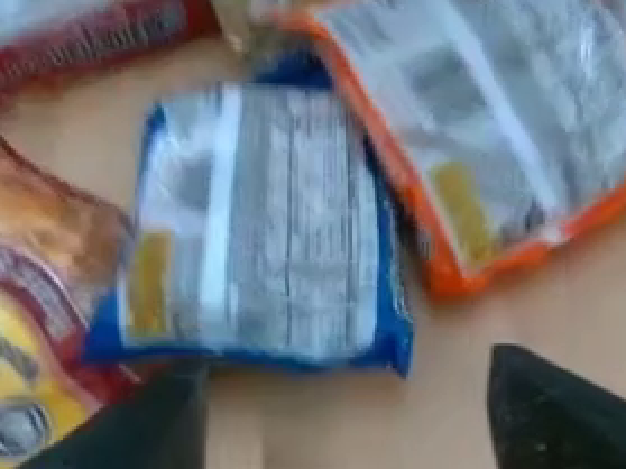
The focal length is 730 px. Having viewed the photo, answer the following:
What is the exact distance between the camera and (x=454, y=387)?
25.9cm

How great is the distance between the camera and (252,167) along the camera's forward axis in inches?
10.55

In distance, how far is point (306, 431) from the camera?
0.839 ft

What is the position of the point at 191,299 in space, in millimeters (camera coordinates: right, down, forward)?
(-40, 22, 242)

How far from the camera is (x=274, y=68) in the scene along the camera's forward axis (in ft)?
1.08

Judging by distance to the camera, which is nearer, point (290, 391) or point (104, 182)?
point (290, 391)

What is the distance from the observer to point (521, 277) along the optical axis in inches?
10.96

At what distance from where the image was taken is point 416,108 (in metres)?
0.26

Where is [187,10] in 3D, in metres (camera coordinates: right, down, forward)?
(-0.060, -0.106, 0.351)

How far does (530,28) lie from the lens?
0.27 meters

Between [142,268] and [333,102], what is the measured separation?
0.10 metres

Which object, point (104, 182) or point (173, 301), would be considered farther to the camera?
point (104, 182)

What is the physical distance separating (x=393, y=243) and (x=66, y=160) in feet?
0.53

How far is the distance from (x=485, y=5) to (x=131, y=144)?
16.2 cm

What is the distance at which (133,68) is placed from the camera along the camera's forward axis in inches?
13.93

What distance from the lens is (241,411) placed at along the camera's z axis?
0.860 feet

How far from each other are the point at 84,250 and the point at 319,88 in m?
0.11

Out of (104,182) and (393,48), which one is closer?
(393,48)

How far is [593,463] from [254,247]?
18.4 centimetres

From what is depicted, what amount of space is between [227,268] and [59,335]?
63mm

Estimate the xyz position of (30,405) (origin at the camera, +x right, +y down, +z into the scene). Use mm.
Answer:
(-95, 57, 240)
